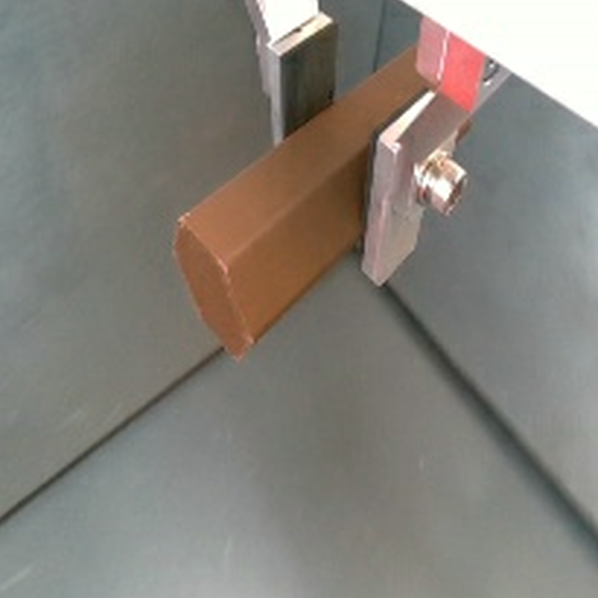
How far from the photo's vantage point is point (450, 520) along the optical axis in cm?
27.5

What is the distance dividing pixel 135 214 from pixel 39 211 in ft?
0.171

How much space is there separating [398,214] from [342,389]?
20.3cm

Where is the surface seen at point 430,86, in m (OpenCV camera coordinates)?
(0.043, -0.053, 0.149)

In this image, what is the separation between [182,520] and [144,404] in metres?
0.063

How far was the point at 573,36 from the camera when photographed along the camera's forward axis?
0.064m

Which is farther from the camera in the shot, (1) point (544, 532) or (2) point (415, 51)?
(1) point (544, 532)

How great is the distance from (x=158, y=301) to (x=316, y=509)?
0.140m

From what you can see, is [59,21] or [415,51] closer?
[415,51]

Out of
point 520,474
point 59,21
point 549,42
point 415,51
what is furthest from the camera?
point 520,474

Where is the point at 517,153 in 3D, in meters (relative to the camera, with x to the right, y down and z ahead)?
(0.145, -0.073, 0.297)

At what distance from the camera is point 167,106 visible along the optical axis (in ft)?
0.948

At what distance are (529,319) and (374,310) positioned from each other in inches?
4.21

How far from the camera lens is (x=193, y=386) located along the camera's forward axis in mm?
314

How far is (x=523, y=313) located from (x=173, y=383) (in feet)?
0.766

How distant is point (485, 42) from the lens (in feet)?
0.240

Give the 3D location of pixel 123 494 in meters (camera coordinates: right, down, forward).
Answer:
(-0.107, 0.090, 0.281)

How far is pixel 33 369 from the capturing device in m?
0.268

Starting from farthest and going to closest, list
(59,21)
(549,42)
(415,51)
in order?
(59,21)
(415,51)
(549,42)

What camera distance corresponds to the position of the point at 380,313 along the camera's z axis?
344 millimetres

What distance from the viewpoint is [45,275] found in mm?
267

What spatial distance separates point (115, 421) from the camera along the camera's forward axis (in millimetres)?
292
